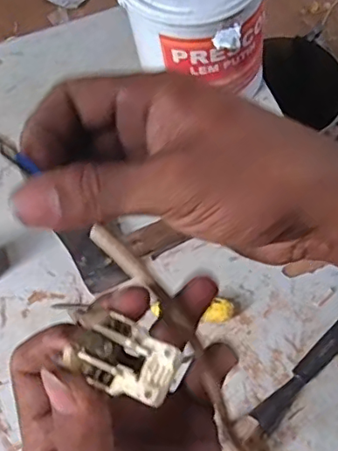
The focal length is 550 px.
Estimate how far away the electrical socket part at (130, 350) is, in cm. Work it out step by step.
Edge pixels: (59, 306), (180, 367)
Actual span ≈ 5.2 cm
Apparent span = sqrt((180 - 59)^2 + (367 - 306)^2) = 136 px
Distance from the camera = focal length * actual span / apparent span = 550 * 5.2 / 136 = 21.0 cm
